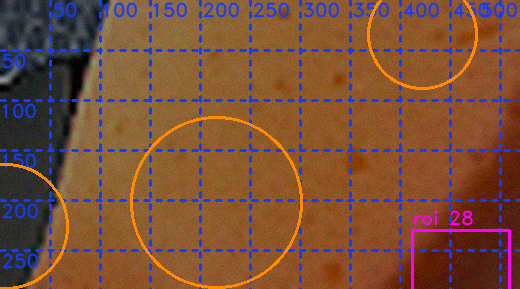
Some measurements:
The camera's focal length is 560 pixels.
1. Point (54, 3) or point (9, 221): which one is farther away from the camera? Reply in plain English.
My answer is point (54, 3).
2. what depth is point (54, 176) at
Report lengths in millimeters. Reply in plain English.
527 millimeters from the camera.
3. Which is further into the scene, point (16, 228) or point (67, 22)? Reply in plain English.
I think point (67, 22).
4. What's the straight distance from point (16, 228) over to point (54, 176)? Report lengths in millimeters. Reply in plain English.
That's roughly 68 millimeters.
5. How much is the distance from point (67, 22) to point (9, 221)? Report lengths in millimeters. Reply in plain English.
Approximately 424 millimeters.
